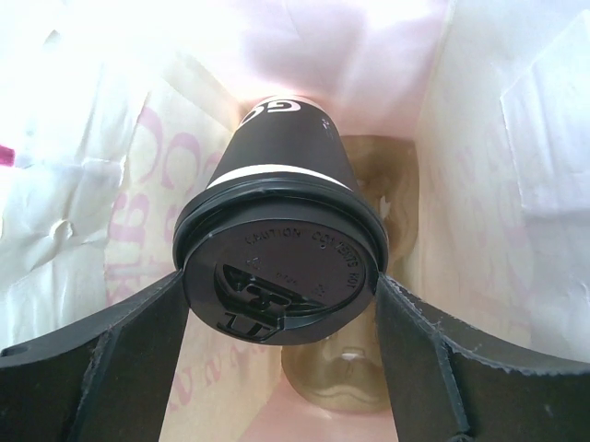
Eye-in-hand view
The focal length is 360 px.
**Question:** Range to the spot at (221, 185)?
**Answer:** about 0.124 m

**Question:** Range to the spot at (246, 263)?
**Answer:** about 0.128 m

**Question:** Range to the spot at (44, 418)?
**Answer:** about 0.062 m

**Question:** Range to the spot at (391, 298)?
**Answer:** about 0.120 m

